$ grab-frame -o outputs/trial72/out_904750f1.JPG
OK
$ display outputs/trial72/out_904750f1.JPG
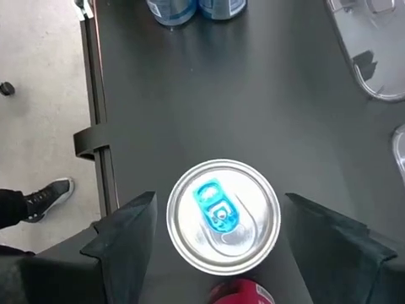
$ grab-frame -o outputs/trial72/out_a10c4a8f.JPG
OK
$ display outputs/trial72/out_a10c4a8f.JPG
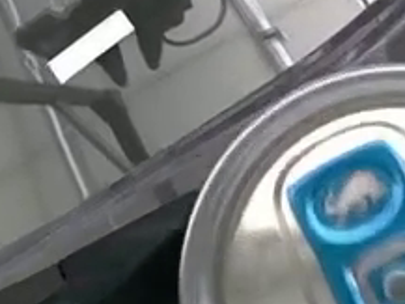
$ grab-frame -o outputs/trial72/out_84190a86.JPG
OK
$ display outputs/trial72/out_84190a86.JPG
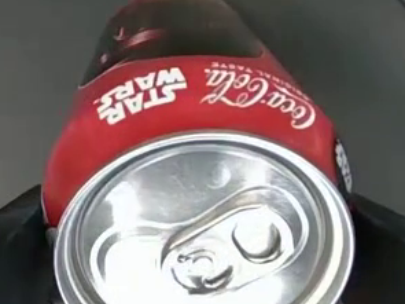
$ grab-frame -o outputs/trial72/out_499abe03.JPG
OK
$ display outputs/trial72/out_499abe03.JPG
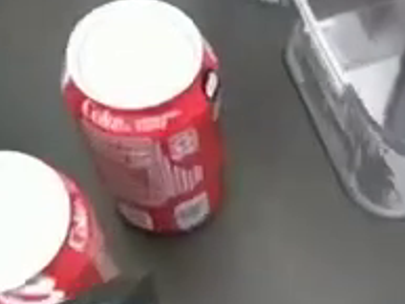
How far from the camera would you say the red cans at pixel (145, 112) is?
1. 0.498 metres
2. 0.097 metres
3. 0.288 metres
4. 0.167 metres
3
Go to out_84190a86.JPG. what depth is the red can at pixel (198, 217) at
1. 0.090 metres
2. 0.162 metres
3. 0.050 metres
1
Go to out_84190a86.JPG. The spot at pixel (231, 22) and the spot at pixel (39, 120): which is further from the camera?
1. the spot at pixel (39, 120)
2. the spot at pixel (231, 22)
1
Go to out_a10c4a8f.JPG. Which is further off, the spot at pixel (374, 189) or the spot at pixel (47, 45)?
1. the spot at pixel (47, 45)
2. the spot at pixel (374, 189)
1
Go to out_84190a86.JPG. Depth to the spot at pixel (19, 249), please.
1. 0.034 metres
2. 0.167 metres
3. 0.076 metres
3
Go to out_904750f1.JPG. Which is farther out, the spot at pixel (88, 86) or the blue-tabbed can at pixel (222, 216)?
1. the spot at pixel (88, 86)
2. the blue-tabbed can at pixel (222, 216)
1
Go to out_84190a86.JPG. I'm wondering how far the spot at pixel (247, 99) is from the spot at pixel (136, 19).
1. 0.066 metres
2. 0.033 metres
1
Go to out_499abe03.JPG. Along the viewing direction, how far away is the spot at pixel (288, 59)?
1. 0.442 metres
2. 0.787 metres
1
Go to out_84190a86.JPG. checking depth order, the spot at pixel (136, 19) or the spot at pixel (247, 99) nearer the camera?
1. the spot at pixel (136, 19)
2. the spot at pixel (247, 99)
2
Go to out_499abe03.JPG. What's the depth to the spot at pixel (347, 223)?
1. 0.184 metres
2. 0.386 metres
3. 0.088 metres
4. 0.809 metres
2
